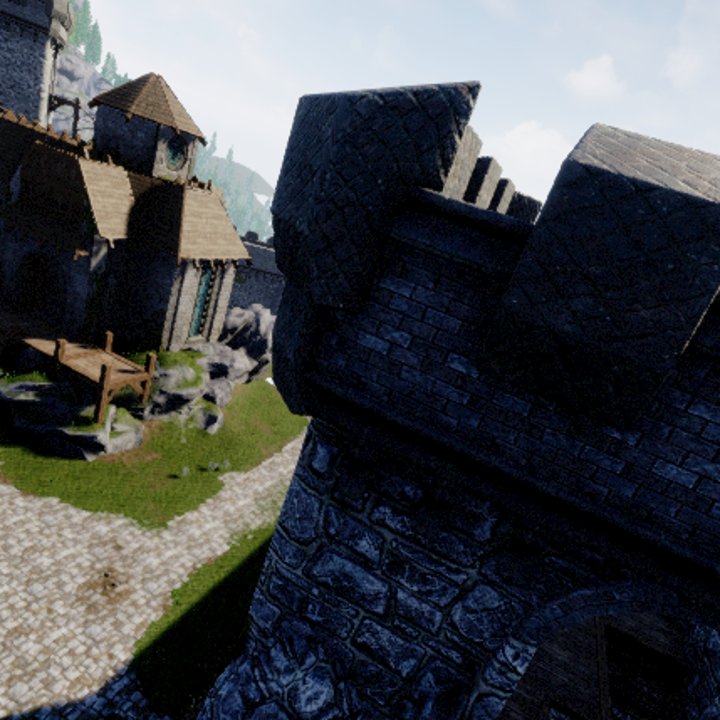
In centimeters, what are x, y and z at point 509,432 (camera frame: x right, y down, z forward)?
(143, 71, 520)

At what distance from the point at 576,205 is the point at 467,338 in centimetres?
148

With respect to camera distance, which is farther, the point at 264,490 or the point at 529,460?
the point at 264,490

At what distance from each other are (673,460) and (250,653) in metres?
6.18

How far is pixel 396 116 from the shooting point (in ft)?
16.2

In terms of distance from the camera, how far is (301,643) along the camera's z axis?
7.05 metres

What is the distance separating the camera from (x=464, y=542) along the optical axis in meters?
6.05

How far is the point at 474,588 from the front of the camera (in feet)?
20.0

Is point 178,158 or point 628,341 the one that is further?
point 178,158

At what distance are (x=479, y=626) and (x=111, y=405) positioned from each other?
25.5 metres

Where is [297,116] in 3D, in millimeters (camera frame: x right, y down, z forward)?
(-653, -2473, 5753)

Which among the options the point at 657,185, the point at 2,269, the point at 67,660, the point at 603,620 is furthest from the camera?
the point at 2,269

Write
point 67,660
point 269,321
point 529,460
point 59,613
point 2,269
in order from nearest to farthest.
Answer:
point 529,460, point 67,660, point 59,613, point 2,269, point 269,321

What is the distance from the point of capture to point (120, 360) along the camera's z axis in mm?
28449

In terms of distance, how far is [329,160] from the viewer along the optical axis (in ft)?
15.9

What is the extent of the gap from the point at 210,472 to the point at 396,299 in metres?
25.4

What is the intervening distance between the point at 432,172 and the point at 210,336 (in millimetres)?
31299

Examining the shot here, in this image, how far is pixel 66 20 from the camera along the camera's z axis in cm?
4884

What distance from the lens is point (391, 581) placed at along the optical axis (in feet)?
21.2

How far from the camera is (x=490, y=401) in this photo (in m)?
5.21

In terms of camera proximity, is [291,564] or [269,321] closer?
[291,564]

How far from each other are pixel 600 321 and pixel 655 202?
0.90m

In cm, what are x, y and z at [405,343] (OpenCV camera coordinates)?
(44, -15, 543)
